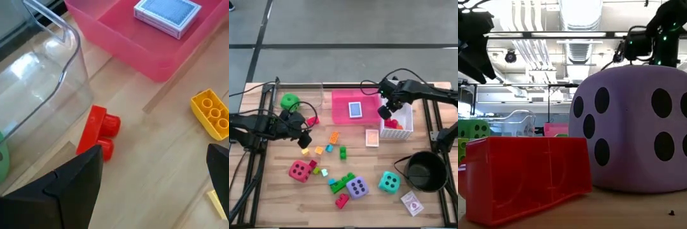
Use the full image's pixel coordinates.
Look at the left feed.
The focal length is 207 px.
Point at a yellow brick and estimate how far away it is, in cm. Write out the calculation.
Location: (216, 114)
Edge pixels: (201, 125), (225, 105)
Size in the image = sqrt((225 - 201)^2 + (125 - 105)^2) = 31 px
True size ≈ 3.8 cm
Distance = focal length * true size / size in the image = 207 * 3.8 / 31 = 25.4 cm
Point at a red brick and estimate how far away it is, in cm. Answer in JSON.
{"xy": [99, 129], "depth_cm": 24.4}
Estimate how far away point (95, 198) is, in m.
0.092
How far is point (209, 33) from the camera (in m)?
0.334
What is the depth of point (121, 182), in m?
0.248
